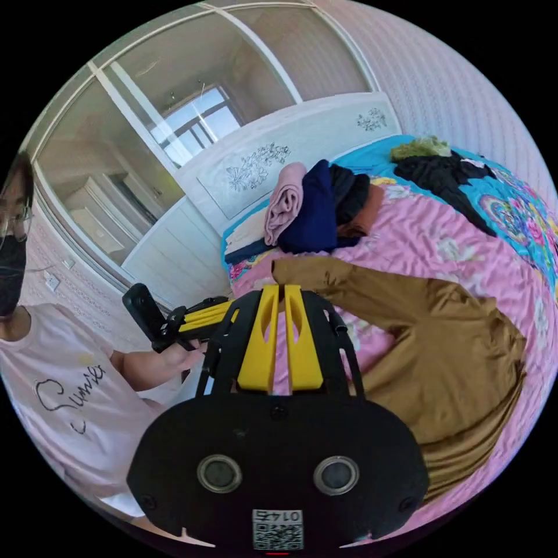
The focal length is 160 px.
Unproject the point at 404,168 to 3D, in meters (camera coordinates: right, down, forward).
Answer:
(0.688, -0.612, 0.579)

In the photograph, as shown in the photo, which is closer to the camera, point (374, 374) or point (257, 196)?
point (374, 374)

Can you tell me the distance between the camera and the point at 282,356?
15.14 inches

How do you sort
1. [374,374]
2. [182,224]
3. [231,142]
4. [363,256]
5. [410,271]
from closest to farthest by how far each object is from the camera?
[374,374] → [410,271] → [363,256] → [231,142] → [182,224]

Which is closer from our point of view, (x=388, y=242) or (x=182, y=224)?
(x=388, y=242)

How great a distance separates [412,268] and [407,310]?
0.401 feet

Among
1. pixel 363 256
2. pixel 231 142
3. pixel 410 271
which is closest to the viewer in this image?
pixel 410 271

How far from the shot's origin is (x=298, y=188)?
43.4 centimetres

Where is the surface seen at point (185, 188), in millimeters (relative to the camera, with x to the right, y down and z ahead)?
(-585, -604, 840)

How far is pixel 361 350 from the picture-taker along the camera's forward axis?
29.5cm

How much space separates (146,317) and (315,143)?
1347mm

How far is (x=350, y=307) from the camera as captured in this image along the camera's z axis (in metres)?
0.36

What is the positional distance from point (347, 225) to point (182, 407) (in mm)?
576

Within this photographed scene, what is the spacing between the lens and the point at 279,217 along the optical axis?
1.790 feet

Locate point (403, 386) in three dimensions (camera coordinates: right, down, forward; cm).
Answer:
(22.7, 18.6, 20.4)

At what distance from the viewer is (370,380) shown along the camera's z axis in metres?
0.24

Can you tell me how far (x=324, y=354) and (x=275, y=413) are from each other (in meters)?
0.03

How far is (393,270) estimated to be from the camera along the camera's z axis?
1.164ft

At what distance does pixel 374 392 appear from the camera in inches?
8.90

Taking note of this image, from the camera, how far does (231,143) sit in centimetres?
77.5

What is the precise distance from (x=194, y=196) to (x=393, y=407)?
4.185ft

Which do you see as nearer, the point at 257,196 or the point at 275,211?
the point at 275,211

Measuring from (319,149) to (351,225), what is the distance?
902 mm
